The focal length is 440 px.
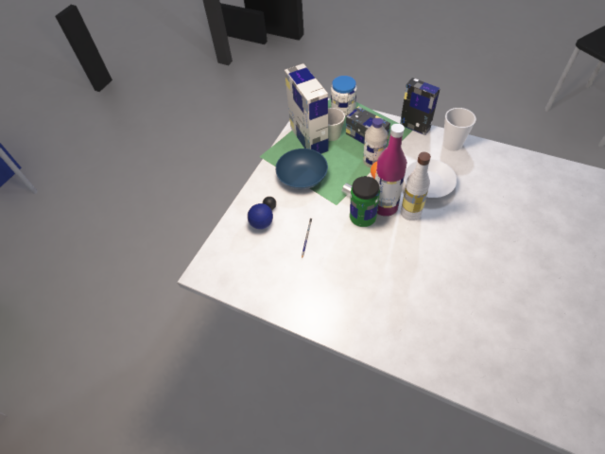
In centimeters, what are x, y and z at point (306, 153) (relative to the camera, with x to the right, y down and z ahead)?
(1.3, -23.1, 138.5)

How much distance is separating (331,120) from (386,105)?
1506 millimetres

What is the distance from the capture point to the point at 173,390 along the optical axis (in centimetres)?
187.0

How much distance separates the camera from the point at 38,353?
1999 millimetres

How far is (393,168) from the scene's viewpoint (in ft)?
3.635

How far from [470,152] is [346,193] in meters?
0.433

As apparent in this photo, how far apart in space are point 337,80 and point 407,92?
241mm

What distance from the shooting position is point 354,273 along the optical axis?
3.818 ft

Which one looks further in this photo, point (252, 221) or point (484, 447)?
point (484, 447)

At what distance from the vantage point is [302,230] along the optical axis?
125.4 centimetres

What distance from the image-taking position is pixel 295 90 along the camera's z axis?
1.291 m

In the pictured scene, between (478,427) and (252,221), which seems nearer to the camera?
(252,221)

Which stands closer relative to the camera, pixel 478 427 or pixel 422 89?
pixel 422 89

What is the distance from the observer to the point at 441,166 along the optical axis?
1.339 metres

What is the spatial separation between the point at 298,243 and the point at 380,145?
38.1cm

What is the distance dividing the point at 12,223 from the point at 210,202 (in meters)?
1.105

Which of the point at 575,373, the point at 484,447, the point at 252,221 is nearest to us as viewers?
the point at 575,373

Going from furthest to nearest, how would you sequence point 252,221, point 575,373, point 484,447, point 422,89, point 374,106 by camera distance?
point 374,106 → point 484,447 → point 422,89 → point 252,221 → point 575,373

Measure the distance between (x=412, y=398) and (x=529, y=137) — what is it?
172.0 centimetres

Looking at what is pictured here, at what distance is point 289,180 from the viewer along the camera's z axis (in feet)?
4.458

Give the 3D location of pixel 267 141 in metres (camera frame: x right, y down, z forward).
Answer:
(-0.218, -0.527, 2.704)

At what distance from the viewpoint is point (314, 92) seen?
124.3 cm

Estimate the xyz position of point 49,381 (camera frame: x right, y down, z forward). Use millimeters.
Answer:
(-1107, 677, 1921)
